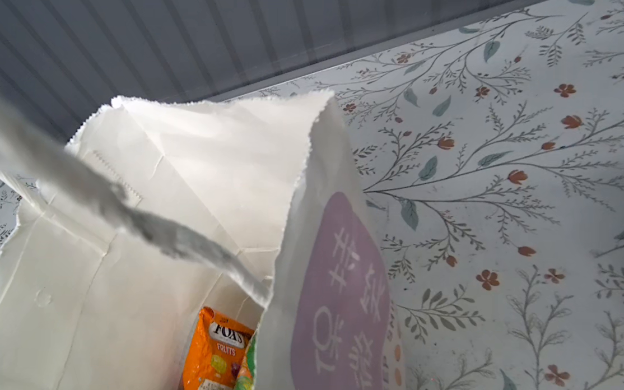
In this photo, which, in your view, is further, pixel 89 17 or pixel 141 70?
pixel 141 70

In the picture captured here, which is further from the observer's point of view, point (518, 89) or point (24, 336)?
point (518, 89)

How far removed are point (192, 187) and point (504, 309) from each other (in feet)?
0.905

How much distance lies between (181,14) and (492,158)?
43.4 centimetres

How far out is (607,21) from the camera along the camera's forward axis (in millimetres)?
489

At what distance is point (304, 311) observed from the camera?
0.356ft

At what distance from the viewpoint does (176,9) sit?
1.744 feet

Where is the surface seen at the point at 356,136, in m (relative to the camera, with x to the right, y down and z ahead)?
(0.048, -0.065, 0.489)

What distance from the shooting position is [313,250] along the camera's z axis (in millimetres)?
117

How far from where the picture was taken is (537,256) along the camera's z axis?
1.197ft

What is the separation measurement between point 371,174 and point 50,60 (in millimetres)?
542

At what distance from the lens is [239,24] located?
1.830 ft

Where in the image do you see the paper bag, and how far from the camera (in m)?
(38, 309), 0.166 m

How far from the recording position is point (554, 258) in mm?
361

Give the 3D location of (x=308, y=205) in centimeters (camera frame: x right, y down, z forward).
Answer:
(-0.2, 0.3, 11.6)

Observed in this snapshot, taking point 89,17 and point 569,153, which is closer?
point 569,153

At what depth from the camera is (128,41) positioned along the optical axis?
557mm

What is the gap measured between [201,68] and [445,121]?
370mm
